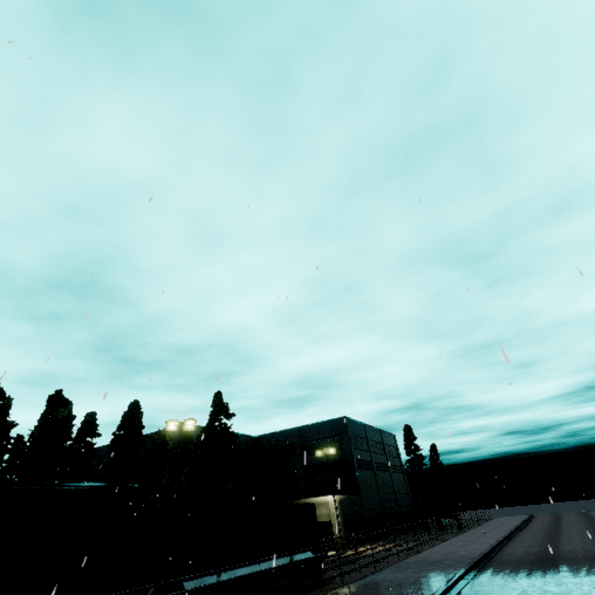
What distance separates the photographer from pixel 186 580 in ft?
48.0

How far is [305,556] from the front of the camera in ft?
70.3

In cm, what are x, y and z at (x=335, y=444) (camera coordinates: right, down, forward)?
(503, 2179, 5576)

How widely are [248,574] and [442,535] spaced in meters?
37.8

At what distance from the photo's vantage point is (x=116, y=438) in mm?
37430

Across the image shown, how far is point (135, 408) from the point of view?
130 ft

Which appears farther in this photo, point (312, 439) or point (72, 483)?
point (312, 439)

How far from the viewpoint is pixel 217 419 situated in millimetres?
35749

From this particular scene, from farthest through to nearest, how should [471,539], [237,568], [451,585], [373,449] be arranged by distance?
[373,449]
[471,539]
[451,585]
[237,568]

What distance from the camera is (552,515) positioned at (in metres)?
68.3

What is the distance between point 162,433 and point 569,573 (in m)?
38.3

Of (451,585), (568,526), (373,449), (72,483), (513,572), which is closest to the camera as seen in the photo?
(72,483)

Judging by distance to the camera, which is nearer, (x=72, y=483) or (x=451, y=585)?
(x=72, y=483)

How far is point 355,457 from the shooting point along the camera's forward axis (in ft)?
180

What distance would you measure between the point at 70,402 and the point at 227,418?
17600mm

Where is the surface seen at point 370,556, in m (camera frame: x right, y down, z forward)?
(5.85, 22.11, 33.02)

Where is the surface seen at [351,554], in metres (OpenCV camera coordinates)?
(4.60, 23.55, 35.31)

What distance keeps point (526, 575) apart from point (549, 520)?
1861 inches

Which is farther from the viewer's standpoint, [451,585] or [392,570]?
[392,570]

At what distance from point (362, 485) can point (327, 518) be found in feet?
34.5

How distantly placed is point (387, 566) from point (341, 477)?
26331mm

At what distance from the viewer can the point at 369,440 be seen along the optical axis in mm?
61836

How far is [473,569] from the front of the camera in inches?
956
